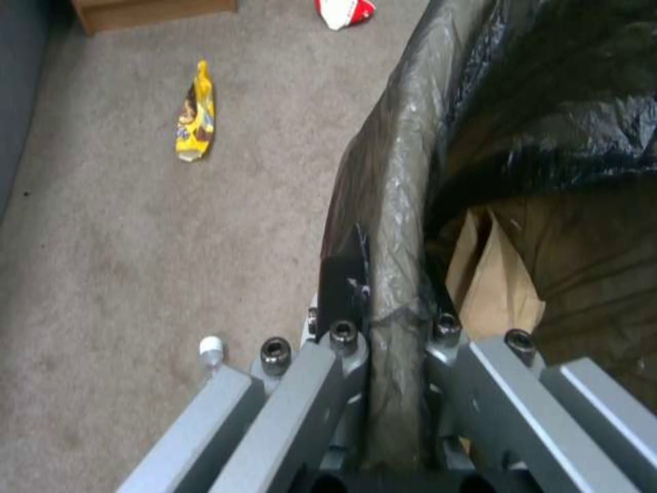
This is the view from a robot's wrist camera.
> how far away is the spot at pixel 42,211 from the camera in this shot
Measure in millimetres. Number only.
631
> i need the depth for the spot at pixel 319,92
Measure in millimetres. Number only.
774
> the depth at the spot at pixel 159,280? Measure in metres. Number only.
0.570
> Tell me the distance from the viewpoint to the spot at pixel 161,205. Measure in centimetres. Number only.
63.8
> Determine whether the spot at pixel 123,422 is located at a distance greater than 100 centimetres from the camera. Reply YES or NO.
NO
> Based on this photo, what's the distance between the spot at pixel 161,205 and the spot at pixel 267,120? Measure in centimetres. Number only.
25.8
